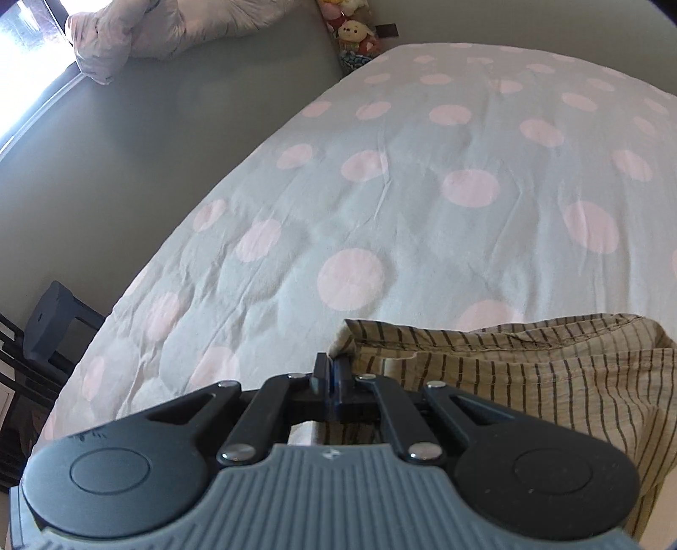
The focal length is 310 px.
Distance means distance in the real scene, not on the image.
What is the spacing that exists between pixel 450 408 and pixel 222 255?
389 millimetres

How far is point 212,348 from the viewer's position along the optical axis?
0.33 metres

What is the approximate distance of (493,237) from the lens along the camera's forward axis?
284 mm

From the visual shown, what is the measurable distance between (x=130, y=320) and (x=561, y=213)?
582 millimetres

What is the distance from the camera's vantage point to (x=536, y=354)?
0.18m

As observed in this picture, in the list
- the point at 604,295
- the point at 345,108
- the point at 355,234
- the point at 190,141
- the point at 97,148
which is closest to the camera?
the point at 604,295

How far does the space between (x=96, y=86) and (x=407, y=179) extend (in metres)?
1.12

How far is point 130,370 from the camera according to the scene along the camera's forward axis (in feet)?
1.16

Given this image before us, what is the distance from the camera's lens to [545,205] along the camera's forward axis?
0.28m

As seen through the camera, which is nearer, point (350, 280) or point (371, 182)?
point (350, 280)

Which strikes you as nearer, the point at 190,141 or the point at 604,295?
the point at 604,295

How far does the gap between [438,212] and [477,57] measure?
56.6 centimetres

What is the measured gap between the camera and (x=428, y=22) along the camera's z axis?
1163 millimetres

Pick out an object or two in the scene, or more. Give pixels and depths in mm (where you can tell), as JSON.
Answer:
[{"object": "bundled duvet", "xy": [140, 30]}, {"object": "striped garment", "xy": [528, 380], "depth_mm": 166}, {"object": "dark stool", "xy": [50, 321]}]

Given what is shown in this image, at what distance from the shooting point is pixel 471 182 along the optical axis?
1.093ft

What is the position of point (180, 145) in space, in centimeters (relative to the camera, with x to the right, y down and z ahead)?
(-59.9, -55.6, 107.5)

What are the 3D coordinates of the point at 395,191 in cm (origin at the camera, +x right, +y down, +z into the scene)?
(7.6, -11.2, 36.5)

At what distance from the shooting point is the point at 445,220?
0.32 m
